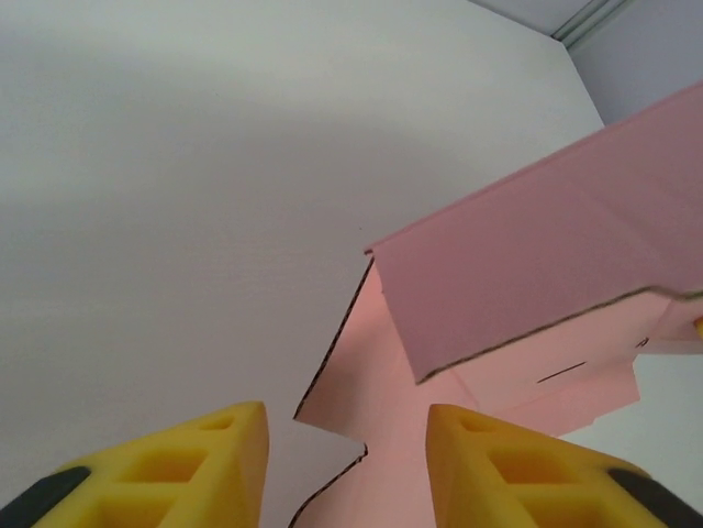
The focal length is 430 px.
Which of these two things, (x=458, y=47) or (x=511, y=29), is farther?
(x=511, y=29)

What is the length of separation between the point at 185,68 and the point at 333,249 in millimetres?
153

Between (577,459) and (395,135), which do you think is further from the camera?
(395,135)

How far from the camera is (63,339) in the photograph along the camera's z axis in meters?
0.189

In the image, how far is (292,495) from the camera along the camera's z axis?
21.7cm

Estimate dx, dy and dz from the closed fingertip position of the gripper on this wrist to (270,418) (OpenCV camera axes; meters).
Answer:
(-0.042, 0.046, 0.132)

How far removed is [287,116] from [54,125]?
147mm

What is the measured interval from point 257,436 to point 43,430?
0.472ft

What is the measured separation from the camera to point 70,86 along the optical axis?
0.234m

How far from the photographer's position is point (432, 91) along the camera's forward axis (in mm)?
438

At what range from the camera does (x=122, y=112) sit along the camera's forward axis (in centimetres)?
24.5

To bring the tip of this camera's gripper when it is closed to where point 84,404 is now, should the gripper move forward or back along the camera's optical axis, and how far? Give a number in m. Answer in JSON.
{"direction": "forward", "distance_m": 0.091}

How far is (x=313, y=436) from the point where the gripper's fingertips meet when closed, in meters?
0.155

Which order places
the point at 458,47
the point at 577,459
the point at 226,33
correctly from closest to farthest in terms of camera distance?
the point at 577,459 < the point at 226,33 < the point at 458,47

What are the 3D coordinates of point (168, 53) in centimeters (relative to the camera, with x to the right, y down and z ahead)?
(-11.6, -13.7, 27.8)

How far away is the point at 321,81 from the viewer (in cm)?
35.0

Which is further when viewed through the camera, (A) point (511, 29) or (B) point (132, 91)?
(A) point (511, 29)

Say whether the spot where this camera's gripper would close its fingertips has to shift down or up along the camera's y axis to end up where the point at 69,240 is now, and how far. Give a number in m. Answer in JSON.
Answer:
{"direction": "up", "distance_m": 0.046}

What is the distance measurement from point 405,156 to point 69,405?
0.977 ft

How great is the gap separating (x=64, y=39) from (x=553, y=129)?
1.793ft

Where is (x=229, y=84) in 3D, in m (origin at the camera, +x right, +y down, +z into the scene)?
(-0.082, -0.124, 0.296)

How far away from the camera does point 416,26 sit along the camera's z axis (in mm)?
473

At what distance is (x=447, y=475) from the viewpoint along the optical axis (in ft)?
0.252

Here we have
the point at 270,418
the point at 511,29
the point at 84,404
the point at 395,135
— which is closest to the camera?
the point at 84,404

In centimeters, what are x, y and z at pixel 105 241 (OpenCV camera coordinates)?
(-12.1, -1.1, 21.4)

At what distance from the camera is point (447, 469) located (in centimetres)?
7.7

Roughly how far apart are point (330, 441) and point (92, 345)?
0.428ft
